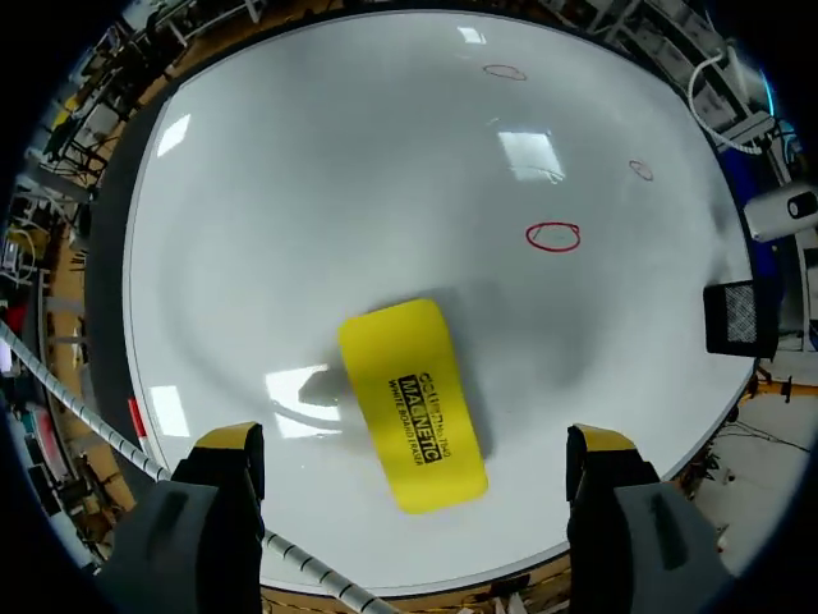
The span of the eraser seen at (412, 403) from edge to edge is 5 centimeters.
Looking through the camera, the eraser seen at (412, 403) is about 12 centimeters away.
